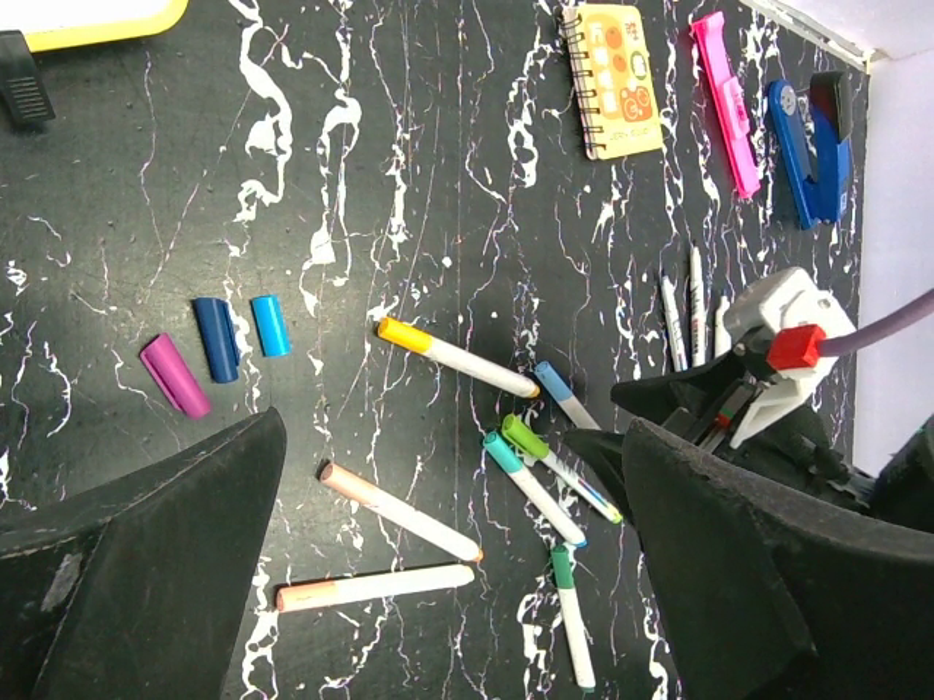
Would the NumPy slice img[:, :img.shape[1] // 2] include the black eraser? yes
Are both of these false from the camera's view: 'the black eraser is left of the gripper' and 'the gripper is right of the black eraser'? no
